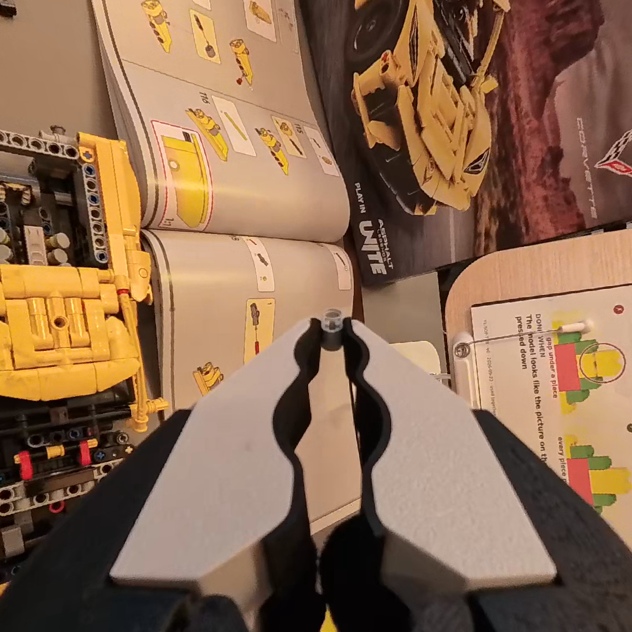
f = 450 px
Range to the small grey pin seen at [331, 321]?
(1) 21 cm (2) 14 cm
Answer:
(2) 14 cm
What's nearer the camera in this picture, the spot at pixel [178, 169] or the open instruction booklet seen at [209, 98]?
(1) the spot at pixel [178, 169] (2) the open instruction booklet seen at [209, 98]
Answer:
(1) the spot at pixel [178, 169]
Check whether the half-built yellow car seen at [2, 299] lies at a greater depth than the spot at pixel [332, 128].
(1) Yes (2) No
Answer:
(2) No
From the camera, how far is the spot at pixel [330, 441]?
(1) 41 cm (2) 20 cm (3) 14 cm (4) 29 cm
Answer:
(1) 41 cm
